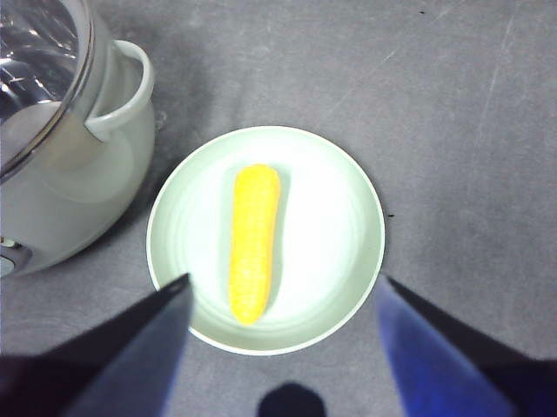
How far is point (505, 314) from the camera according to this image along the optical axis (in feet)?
1.049

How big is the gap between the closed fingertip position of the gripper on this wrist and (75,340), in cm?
6.6

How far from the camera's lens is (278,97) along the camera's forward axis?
1.339 feet

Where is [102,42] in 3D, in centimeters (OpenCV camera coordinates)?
(-12.9, -11.7, 27.7)

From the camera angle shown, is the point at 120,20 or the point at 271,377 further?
the point at 120,20

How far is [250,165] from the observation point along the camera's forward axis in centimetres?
37.3

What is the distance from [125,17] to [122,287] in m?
0.317

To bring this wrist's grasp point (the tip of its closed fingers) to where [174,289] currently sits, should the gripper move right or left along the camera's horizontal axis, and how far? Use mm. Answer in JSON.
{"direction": "left", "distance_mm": 32}

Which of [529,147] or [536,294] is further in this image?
[529,147]

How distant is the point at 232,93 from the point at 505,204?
284 millimetres

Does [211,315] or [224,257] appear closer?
[211,315]

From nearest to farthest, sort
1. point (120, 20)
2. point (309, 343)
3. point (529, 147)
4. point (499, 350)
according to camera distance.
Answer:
1. point (499, 350)
2. point (309, 343)
3. point (529, 147)
4. point (120, 20)

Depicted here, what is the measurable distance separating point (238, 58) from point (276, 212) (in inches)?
7.68

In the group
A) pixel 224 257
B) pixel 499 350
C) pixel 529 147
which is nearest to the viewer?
pixel 499 350

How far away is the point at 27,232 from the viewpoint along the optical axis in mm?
271

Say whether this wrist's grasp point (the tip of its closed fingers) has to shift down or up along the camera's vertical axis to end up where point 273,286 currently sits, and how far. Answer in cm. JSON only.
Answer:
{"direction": "down", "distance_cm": 4.2}

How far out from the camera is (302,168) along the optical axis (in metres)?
0.369

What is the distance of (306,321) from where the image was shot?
319 millimetres

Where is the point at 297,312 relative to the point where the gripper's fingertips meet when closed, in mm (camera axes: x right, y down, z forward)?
(10, 61, 192)

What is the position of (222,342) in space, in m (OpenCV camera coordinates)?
(-0.048, 0.104, 0.301)

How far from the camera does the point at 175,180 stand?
1.157 ft

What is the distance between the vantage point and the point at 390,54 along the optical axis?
1.379ft

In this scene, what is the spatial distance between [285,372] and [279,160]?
0.186 m

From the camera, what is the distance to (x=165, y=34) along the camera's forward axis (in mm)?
447

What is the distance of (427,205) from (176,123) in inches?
10.20

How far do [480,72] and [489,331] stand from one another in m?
0.258

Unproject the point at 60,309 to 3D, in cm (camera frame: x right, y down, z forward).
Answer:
(-19.3, 8.8, 33.9)
